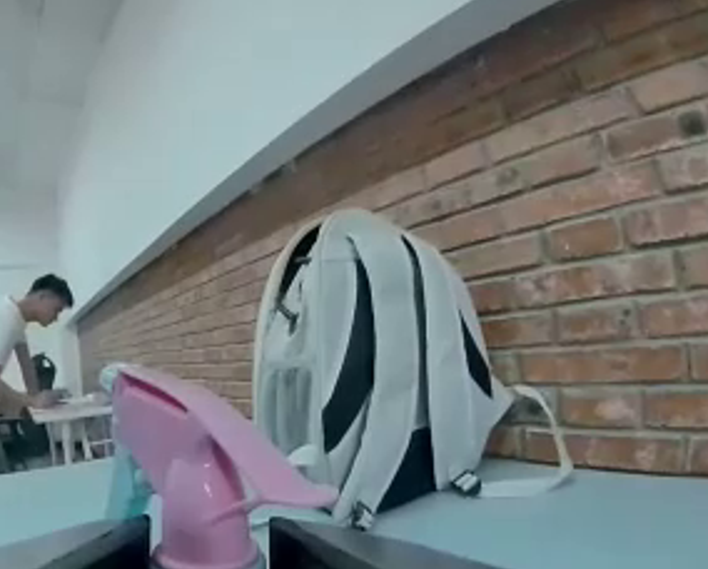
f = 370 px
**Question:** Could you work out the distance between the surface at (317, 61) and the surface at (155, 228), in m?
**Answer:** The distance is about 0.888 metres.

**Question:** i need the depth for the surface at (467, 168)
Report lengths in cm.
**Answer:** Around 68.7 centimetres.

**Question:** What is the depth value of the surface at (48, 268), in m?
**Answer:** 3.061 metres.

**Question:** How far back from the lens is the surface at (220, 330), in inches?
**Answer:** I'd say 48.1 inches.

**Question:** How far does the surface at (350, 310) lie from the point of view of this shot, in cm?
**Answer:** Depth: 45.0 centimetres.

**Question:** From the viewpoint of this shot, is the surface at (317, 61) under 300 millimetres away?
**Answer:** No.

